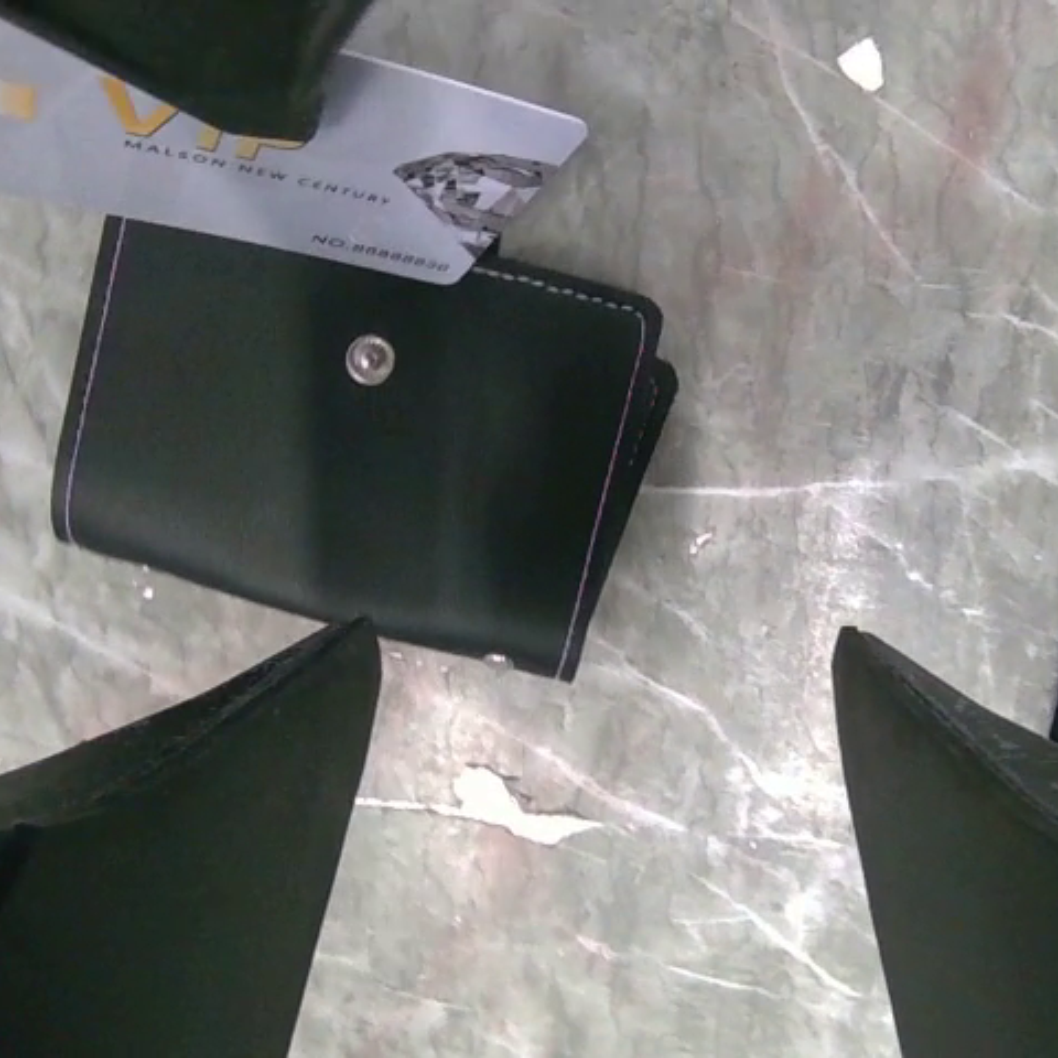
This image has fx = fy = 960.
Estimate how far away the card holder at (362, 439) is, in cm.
18.2
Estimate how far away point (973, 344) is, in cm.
20.4
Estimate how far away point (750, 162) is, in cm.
19.3
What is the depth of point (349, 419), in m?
0.183
